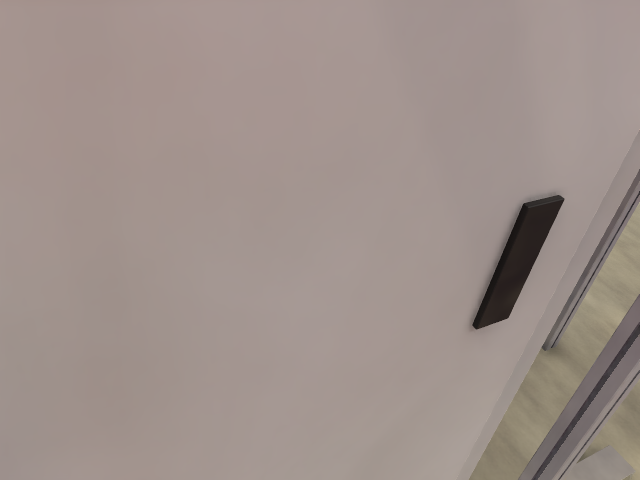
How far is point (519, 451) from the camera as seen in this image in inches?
41.67

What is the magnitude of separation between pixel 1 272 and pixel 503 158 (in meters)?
0.225

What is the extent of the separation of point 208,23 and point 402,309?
20.0 cm

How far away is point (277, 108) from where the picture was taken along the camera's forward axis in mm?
195

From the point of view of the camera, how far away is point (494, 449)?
105.5cm

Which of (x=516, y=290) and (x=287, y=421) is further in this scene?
(x=516, y=290)

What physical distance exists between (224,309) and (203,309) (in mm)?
10

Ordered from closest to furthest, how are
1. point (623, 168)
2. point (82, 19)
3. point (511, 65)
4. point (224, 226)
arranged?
point (82, 19) < point (224, 226) < point (511, 65) < point (623, 168)

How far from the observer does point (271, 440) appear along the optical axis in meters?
0.334

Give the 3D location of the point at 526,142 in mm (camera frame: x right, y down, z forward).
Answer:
(104, -49, 276)

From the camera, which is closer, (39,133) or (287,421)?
(39,133)

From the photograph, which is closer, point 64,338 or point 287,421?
point 64,338

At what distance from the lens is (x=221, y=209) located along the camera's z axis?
0.210 meters

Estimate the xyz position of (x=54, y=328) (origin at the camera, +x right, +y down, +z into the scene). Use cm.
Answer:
(-10.0, 3.3, 20.6)

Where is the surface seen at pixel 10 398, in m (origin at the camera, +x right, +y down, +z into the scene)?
(-0.123, 0.063, 0.217)

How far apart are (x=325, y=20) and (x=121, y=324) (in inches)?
5.53

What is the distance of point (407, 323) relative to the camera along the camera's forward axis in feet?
1.074

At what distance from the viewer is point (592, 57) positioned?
0.261m

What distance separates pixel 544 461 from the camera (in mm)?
783

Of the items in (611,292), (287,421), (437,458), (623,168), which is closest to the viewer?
(287,421)

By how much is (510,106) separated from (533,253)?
0.119 m

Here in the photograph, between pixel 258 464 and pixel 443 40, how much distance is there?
270mm

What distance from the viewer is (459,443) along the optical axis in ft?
1.636
